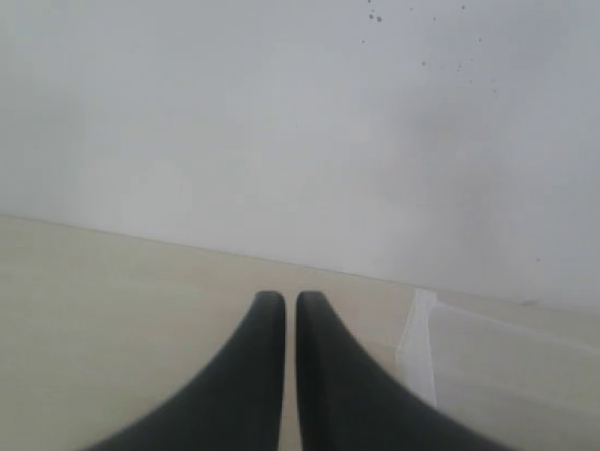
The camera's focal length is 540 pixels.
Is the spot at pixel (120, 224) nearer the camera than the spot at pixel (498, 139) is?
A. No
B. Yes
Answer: A
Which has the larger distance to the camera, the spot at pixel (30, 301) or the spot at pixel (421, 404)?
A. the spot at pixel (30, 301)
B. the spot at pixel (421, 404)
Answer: A
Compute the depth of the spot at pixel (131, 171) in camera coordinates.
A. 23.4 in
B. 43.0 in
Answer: A
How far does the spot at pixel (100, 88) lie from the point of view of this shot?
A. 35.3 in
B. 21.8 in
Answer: B
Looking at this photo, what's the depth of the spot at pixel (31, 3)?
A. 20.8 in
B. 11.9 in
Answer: A
